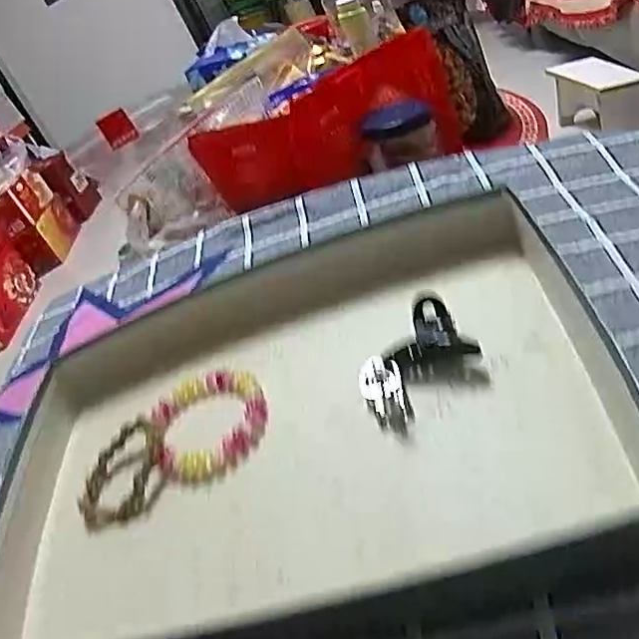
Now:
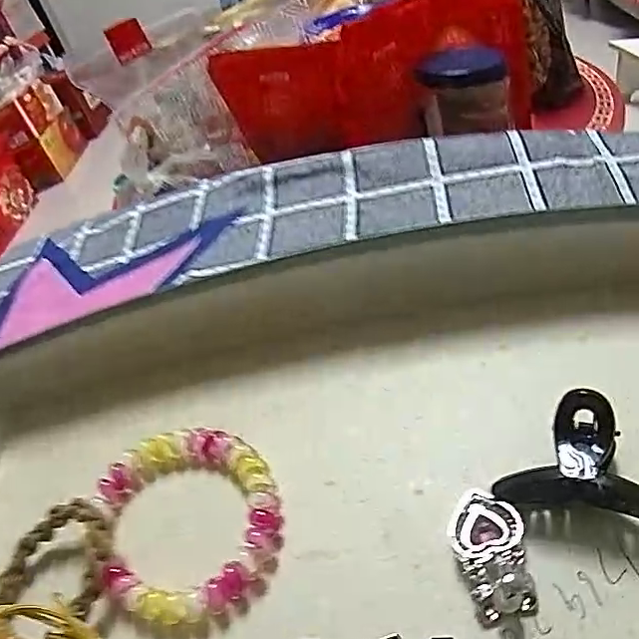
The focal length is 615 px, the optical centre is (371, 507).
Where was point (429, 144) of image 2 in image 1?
[354, 183]
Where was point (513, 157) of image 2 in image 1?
[412, 182]
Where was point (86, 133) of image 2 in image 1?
[77, 216]
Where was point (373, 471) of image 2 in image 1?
[319, 373]
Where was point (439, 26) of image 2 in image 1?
[372, 87]
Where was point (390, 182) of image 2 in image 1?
[329, 214]
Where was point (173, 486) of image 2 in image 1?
[199, 407]
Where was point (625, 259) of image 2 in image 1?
[468, 229]
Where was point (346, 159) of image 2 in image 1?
[298, 203]
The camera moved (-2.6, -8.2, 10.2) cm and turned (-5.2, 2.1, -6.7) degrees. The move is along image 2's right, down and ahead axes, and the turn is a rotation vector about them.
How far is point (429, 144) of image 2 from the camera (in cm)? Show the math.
Same point in image 1: (354, 183)
Lens distortion: too large to triangulate
Depth ≈ 27.2 cm
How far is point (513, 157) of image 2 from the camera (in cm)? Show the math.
Same point in image 1: (412, 182)
Lens distortion: too large to triangulate
Depth ≈ 25.6 cm
